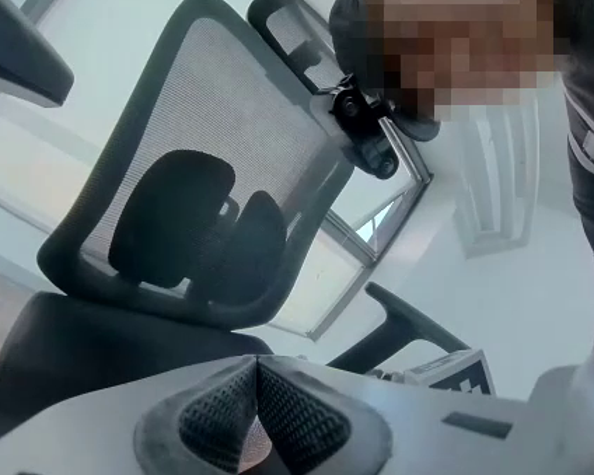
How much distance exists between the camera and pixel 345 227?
1.427m

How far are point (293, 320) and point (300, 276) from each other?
15.90 inches

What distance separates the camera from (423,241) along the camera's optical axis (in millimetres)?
1504

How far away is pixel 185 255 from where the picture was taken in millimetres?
320

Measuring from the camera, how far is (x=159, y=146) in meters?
0.255

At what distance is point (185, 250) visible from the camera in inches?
12.43

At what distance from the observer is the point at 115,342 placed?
0.721ft

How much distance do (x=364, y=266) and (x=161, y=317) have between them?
1586 millimetres

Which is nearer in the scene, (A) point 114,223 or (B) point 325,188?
(A) point 114,223

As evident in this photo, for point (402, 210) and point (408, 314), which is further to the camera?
point (402, 210)

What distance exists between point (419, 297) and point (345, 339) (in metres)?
0.631

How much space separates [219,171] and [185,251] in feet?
0.479

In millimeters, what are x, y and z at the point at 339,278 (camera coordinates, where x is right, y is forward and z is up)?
(333, 1624, -309)

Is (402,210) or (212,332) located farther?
(402,210)

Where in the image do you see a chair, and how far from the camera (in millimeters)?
(224, 118), 327 millimeters

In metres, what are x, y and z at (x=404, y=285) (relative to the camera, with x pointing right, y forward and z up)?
(0.783, 1.476, -0.331)

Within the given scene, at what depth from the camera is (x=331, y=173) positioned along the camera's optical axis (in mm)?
546

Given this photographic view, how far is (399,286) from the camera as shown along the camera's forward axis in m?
1.477
